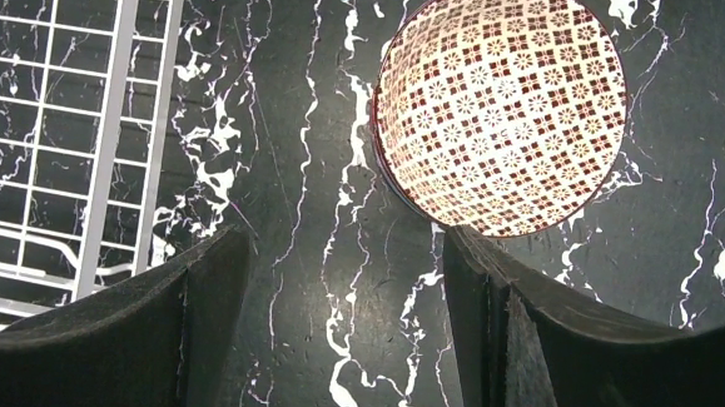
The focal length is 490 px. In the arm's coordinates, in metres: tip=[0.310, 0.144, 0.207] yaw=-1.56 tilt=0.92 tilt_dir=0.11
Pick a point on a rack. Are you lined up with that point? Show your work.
Rack: at (122, 74)
Spot straight below the gripper: (388, 212)
Offset right in the image ≈ -0.131 m
Offset up in the image ≈ 0.073 m
Image right, in the arm's axes = (cos(yaw), sin(yaw)) = (cos(-1.56), sin(-1.56)) = (0.011, -1.000)
Image up, in the arm's axes = (-sin(yaw), cos(yaw)) = (1.000, 0.011)
Move = offset right × image right + offset up × image up = -0.131 × (0.011, -1.000) + 0.073 × (1.000, 0.011) = (0.072, 0.132) m
Goal = tip + move = (0.310, 0.144) + (0.072, 0.132) = (0.382, 0.276) m
Distance to move = √(0.072² + 0.132²) = 0.150 m
Lined up (within 0.02 m)? 0.150 ≥ 0.02, so no
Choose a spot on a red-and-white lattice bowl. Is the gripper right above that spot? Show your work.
Red-and-white lattice bowl: at (502, 104)
Spot straight below the gripper: (388, 212)
Offset right in the image ≈ 0.064 m
Offset up in the image ≈ 0.057 m
Image right, in the arm's axes = (cos(yaw), sin(yaw)) = (cos(-1.56), sin(-1.56)) = (0.011, -1.000)
Image up, in the arm's axes = (-sin(yaw), cos(yaw)) = (1.000, 0.011)
Move = offset right × image right + offset up × image up = 0.064 × (0.011, -1.000) + 0.057 × (1.000, 0.011) = (0.058, -0.063) m
Goal = tip + move = (0.310, 0.144) + (0.058, -0.063) = (0.368, 0.081) m
Distance to move = √(0.058² + (-0.063)²) = 0.086 m
Lined up (within 0.02 m)? 0.086 ≥ 0.02, so no
